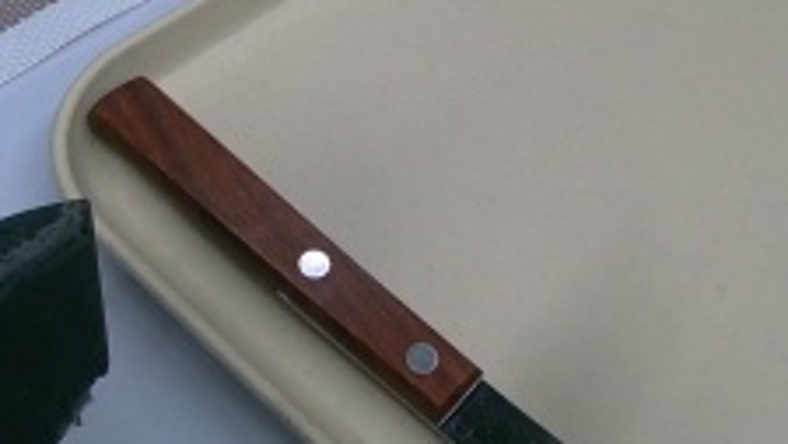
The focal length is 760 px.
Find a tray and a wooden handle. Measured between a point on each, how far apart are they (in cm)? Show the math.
Tray: at (747, 8), depth ≈ 22.4 cm
Wooden handle: at (351, 309), depth ≈ 14.4 cm
Difference across the image ≈ 13.4 cm
Depth difference = 22.4 - 14.4 = 8.0 cm
Straight-line distance = √(difference across the image² + depth difference²) = √(13.4² + 8.0²) = 15.6 cm
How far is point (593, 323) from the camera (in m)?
0.16
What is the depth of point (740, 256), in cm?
17.2
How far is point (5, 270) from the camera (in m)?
0.07
